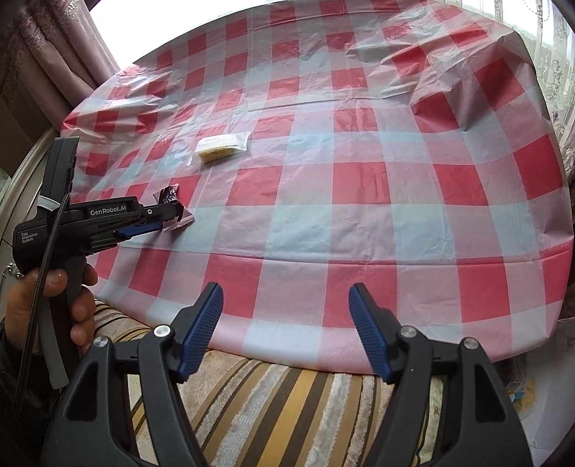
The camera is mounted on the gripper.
<question>From the camera's point of view, is the spot at (350, 78) more than 200 mm away?</question>
<answer>Yes</answer>
<question>What depth would a depth sensor at the camera report for the spot at (335, 123) (millimeters)? Number only.</question>
<answer>271</answer>
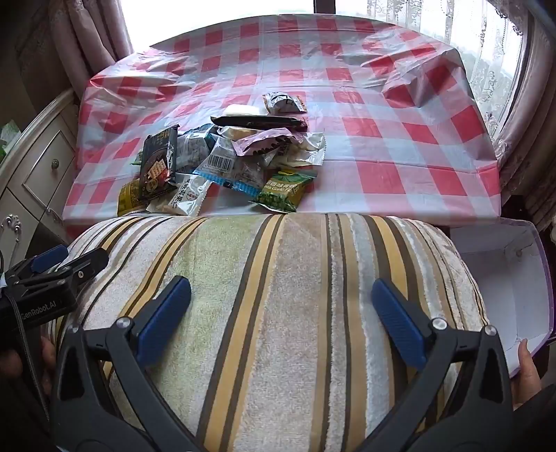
<question>From the camera's point of view, is the spot at (386, 80) more than 740 mm away?</question>
<answer>No</answer>
<question>What depth would a depth sensor at the camera report for the spot at (129, 140) (millimeters)? Number only.</question>
<answer>360</answer>
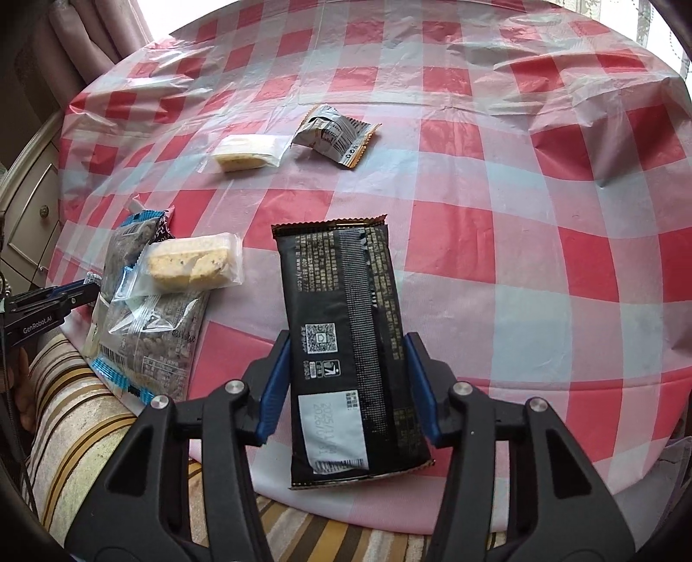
<question>From the camera's point of view, is the spot at (249, 200) more than 100 mm away?</question>
<answer>Yes</answer>
<question>What depth would a depth sensor at the camera report for the spot at (496, 412) (millimeters)? Number only.</question>
<answer>66</answer>
